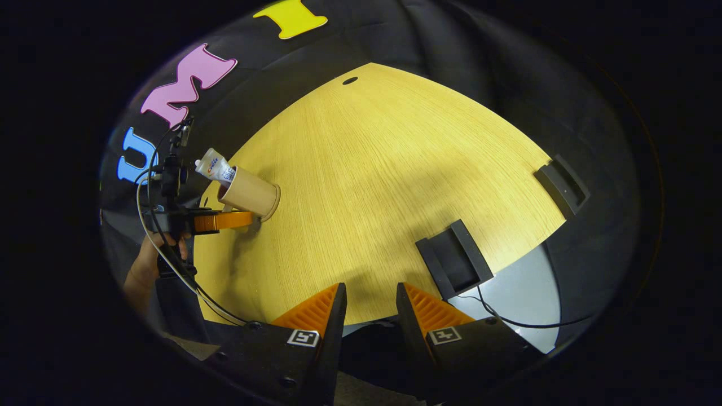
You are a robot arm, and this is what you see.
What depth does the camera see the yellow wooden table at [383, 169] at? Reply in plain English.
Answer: Roughly 243 millimetres.
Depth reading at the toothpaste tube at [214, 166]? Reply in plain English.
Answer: 217 millimetres from the camera.
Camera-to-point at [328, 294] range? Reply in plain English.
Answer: Around 122 millimetres.
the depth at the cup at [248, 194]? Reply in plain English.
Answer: Roughly 273 millimetres from the viewpoint.
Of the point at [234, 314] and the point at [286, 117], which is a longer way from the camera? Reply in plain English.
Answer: The point at [286, 117] is deeper.
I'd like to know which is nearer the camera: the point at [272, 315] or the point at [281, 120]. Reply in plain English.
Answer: The point at [272, 315].
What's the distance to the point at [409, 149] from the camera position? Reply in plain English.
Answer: Depth: 237 millimetres.
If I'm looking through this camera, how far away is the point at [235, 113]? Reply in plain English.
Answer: 461 millimetres from the camera.
